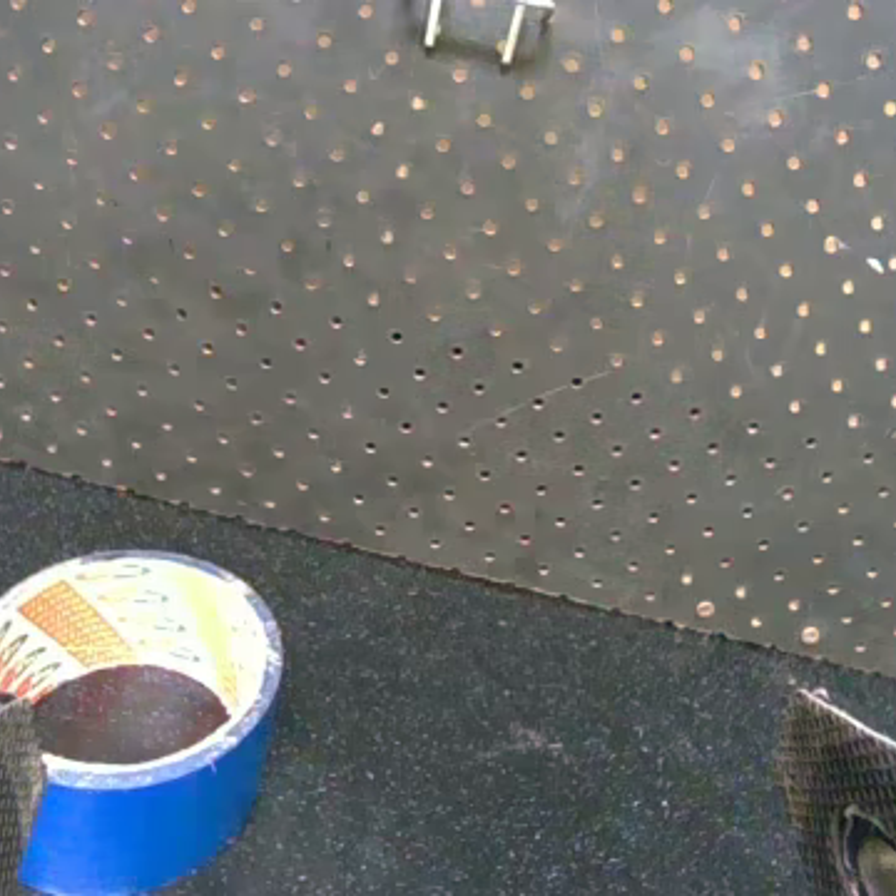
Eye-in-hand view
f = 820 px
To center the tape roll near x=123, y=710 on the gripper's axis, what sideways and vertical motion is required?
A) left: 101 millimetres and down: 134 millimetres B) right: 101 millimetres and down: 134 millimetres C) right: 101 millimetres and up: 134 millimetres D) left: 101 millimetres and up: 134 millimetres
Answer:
A
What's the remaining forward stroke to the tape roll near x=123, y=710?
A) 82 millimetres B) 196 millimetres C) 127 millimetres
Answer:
C
